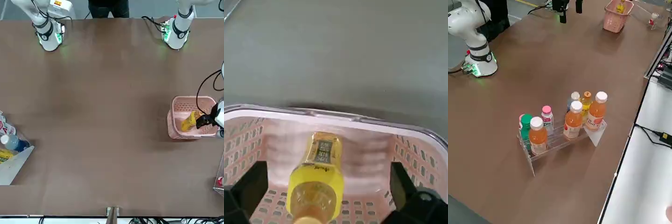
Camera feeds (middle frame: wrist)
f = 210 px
Relative to the gripper, how far over to the left or right is the yellow drink @ (x=317, y=178)?
18 mm to the left
Does the robot need to move its hand up or down, as its camera sees things, to point at the yellow drink @ (x=317, y=178)?
(A) up (B) down
(B)
What forward advance puts the fingertips level with the yellow drink @ (x=317, y=178)?
(A) 59 mm (B) 29 mm (C) 14 mm (D) 121 mm
(A)
